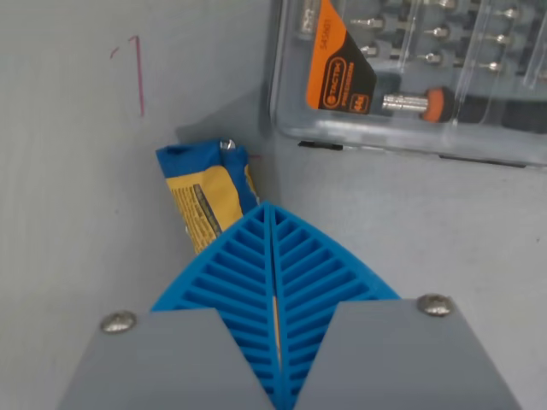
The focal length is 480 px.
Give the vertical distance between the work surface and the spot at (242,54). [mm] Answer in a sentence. The spot at (242,54) is 0 mm above the work surface.
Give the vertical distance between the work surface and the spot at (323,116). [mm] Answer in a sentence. Measured up from the work surface, the spot at (323,116) is at 24 mm.
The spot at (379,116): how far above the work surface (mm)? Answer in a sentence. Relative to the work surface, the height of the spot at (379,116) is 22 mm.
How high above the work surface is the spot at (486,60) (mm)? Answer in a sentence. Relative to the work surface, the height of the spot at (486,60) is 21 mm.
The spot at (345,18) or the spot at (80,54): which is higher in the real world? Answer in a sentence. The one that's higher is the spot at (345,18).
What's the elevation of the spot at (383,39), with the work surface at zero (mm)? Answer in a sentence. Measured up from the work surface, the spot at (383,39) is at 21 mm.
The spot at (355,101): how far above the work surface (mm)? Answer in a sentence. The spot at (355,101) is 27 mm above the work surface.
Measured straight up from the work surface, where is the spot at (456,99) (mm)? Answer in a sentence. Relative to the work surface, the height of the spot at (456,99) is 22 mm.
